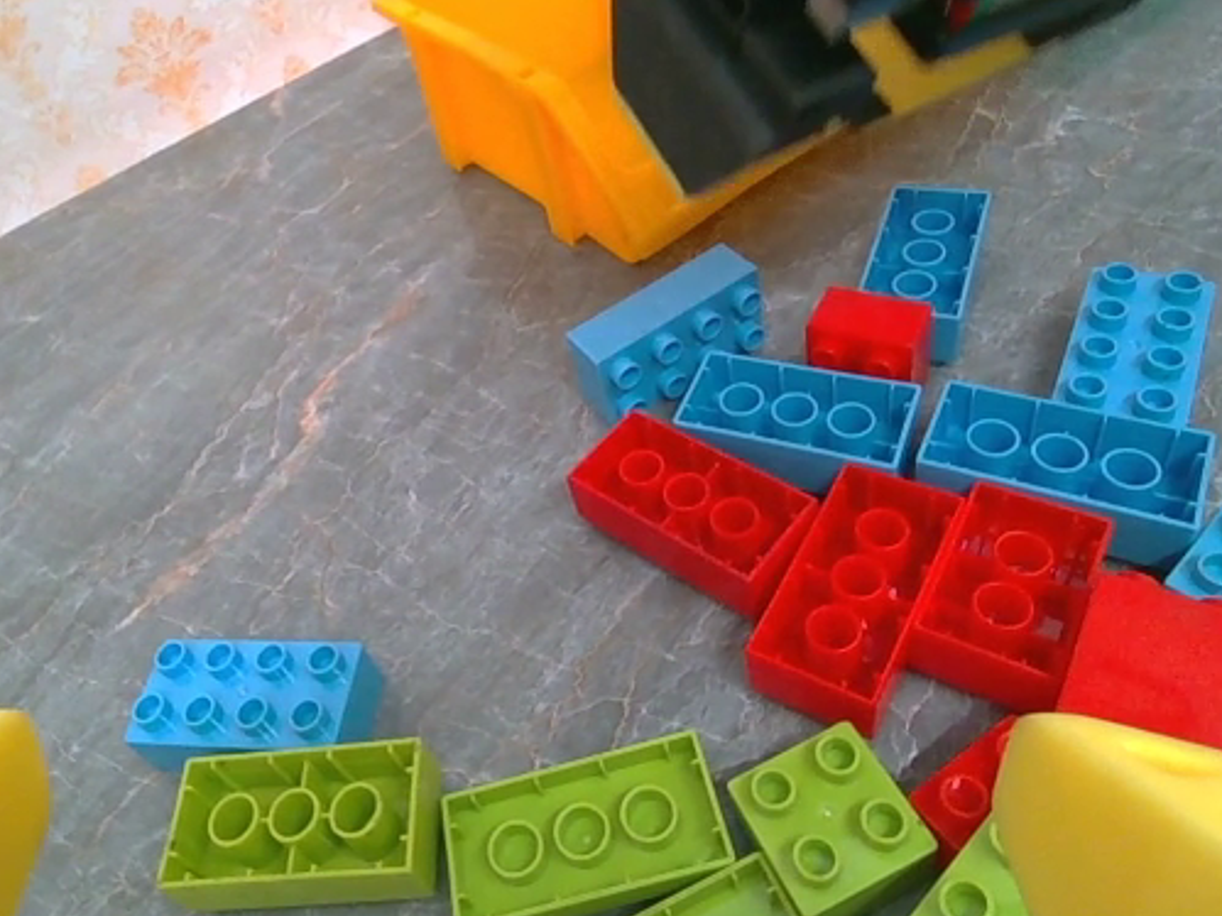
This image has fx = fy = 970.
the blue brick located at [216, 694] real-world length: 67 mm.
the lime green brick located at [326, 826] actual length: 66 mm.
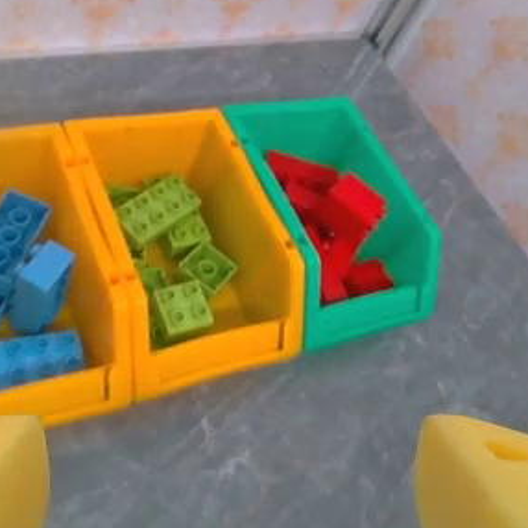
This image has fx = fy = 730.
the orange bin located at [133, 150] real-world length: 180 mm.
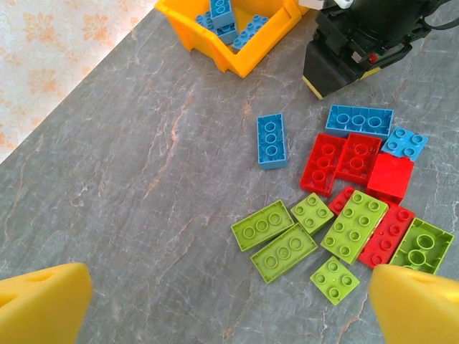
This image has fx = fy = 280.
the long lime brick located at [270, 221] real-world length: 64 mm.
